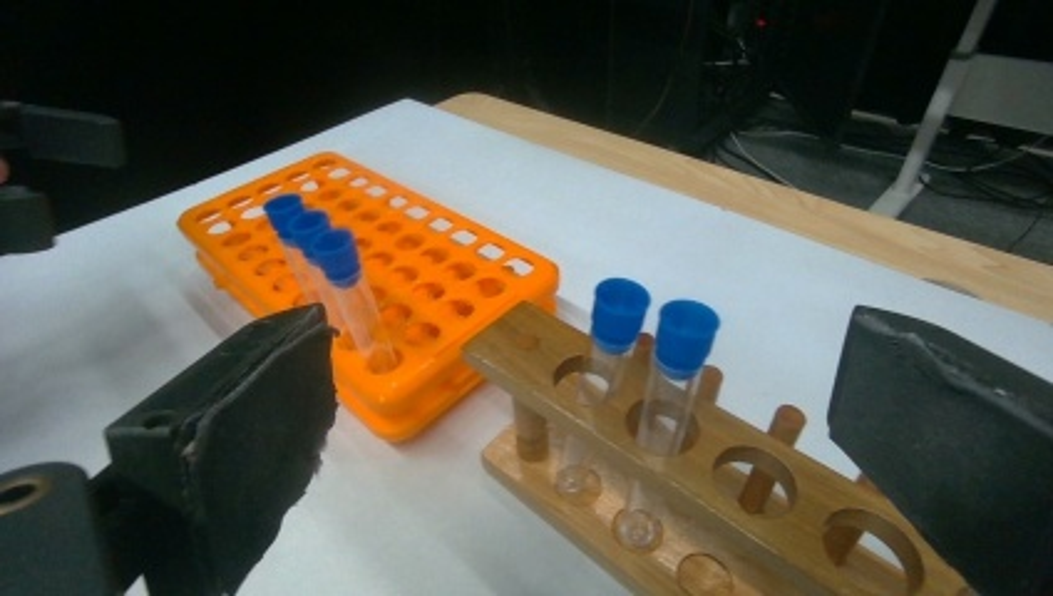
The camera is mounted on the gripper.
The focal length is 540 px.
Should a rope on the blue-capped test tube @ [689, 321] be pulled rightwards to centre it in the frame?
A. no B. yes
A
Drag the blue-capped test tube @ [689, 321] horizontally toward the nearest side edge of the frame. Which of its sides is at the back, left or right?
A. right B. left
B
